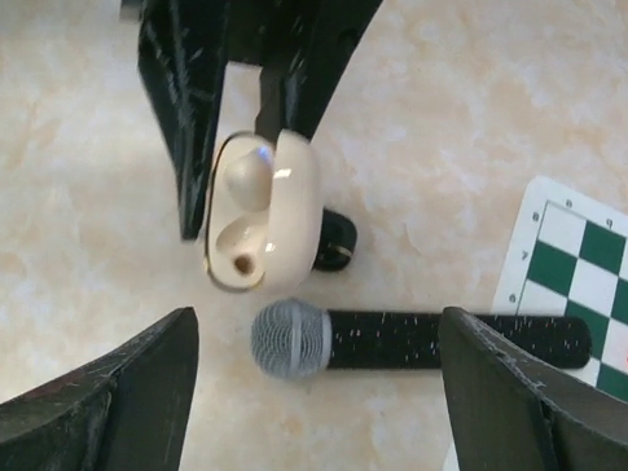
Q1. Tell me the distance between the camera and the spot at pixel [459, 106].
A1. 47.5 centimetres

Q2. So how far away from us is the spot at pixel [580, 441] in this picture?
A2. 6.7 centimetres

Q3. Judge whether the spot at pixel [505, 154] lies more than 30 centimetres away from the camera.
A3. yes

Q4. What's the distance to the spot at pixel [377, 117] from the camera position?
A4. 45.8 centimetres

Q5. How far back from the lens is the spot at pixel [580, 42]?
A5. 52.6 centimetres

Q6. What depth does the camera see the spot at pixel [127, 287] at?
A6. 37.9 centimetres

